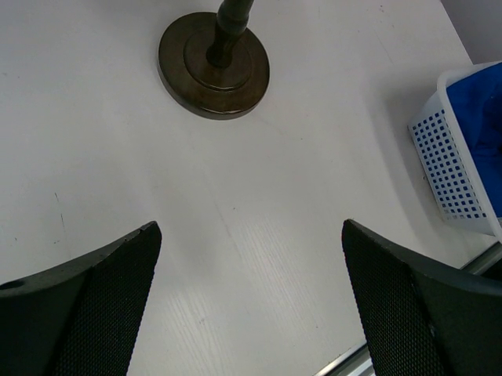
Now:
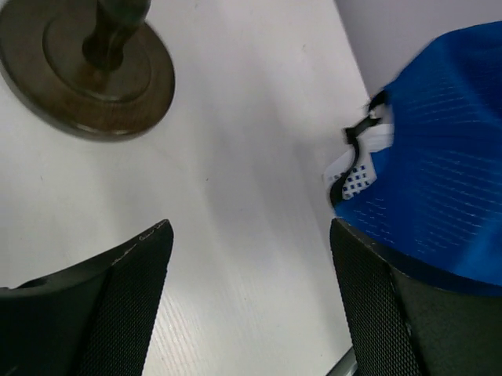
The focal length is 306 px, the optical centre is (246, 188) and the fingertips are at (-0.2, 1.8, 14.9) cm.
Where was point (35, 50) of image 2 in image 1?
[180, 65]
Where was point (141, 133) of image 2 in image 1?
[250, 109]
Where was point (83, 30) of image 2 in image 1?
[206, 43]
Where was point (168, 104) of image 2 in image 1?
[266, 85]
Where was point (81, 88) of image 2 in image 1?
[208, 84]
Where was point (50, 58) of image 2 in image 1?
[189, 68]
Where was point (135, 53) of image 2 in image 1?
[240, 53]
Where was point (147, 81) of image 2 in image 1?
[250, 70]
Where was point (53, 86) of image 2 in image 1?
[193, 86]
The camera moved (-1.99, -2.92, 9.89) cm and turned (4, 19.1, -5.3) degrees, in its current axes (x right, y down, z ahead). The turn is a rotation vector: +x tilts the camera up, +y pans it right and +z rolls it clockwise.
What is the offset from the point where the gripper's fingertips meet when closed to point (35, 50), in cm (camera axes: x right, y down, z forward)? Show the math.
In image 1: (180, 65)
Lens distortion: small
With the camera's turn undone = (180, 65) rotated by (-4, -19.1, 5.3) degrees = (77, 64)
Shift in x = 77 - 35 = 42 px
Pixels from centre = 77 - 246 = -169 px
Depth = (focal length * move right - pixels from centre * move ahead) / shift = (306 * (-1.99) - (-169) * 9.89) / 42 = (-608.94 - (-1671.41)) / 42 = 1062.47 / 42 = 25.3 cm
Right of the camera = (x - centre x) * depth / focal length = (35 - 246) * 25.3 / 306 = -17.4 cm
Down from the camera = (y - centre y) * depth / focal length = (50 - 188) * 25.3 / 306 = -11.4 cm
Offset = (right, down, depth) - fingertips = (-17.4, -11.4, 25.3) - (-0.2, 1.8, 14.9) = (-17.2, -13.2, 10.4) cm
Would the fingertips close on that exact spot? no
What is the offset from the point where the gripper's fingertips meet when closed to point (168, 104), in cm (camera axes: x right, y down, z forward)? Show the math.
In image 1: (266, 85)
Lens distortion: small
With the camera's turn undone = (266, 85) rotated by (-4, -19.1, 5.3) degrees = (171, 103)
Shift in x = 171 - 168 = 3 px, too small to triangulate
Depth by eye: about 32.7 cm
Right of the camera = (x - centre x) * depth / focal length = (168 - 246) * 32.7 / 306 = -8.3 cm
Down from the camera = (y - centre y) * depth / focal length = (104 - 188) * 32.7 / 306 = -9.0 cm
Offset = (right, down, depth) - fingertips = (-8.3, -9.0, 32.7) - (-0.2, 1.8, 14.9) = (-8.1, -10.8, 17.8) cm
Would the fingertips close on that exact spot? no
